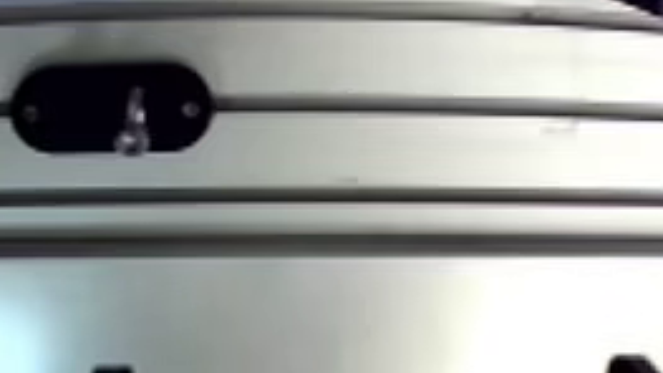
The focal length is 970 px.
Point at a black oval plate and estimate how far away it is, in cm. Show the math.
Position in the image: (74, 109)
Endpoints: (8, 108), (215, 108)
Span in the image = 215 − 8 = 207 px
True span ≈ 10.6 cm
Depth = focal length × true span / span in the image = 970 × 10.6 / 207 = 49.7 cm
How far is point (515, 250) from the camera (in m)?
0.52
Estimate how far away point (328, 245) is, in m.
0.52
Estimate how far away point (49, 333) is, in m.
0.54
